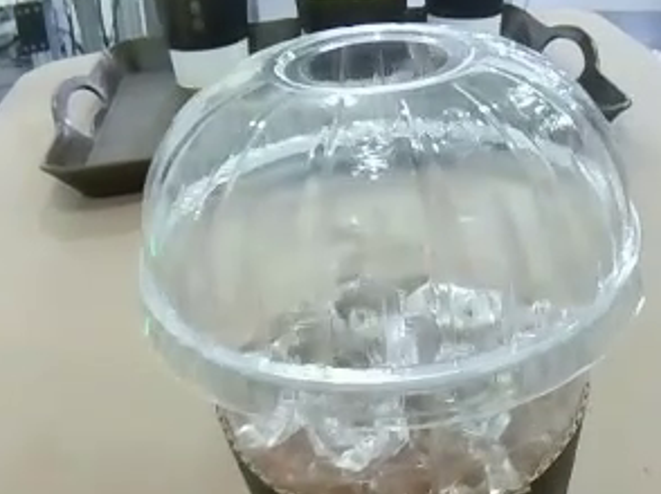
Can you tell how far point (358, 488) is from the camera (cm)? 13.2
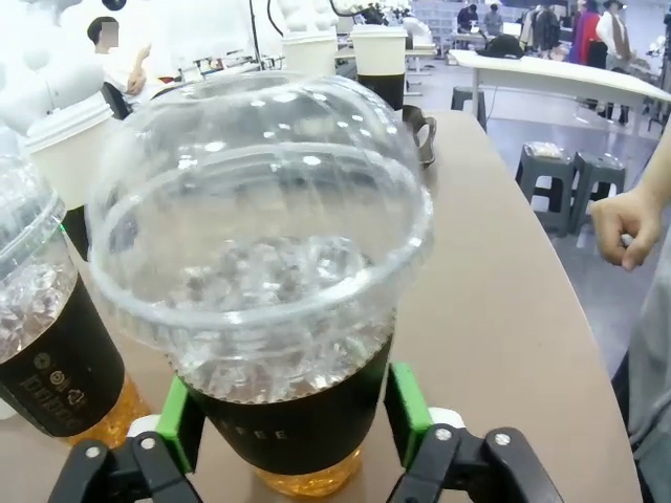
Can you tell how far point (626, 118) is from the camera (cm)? 351.4
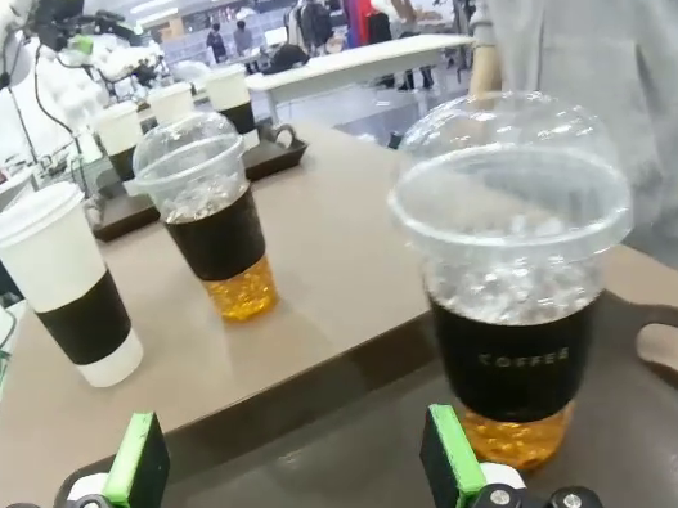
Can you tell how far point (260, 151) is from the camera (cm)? 87.1
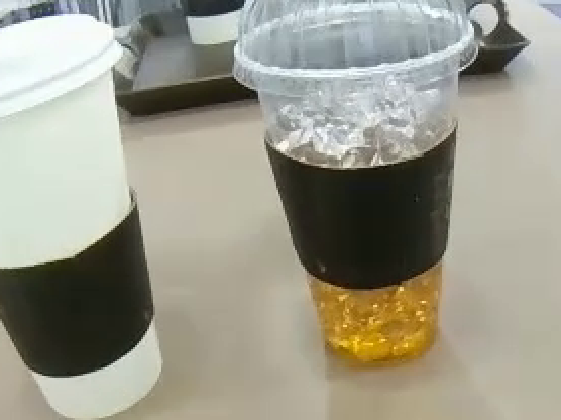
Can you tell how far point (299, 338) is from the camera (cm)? 35.1
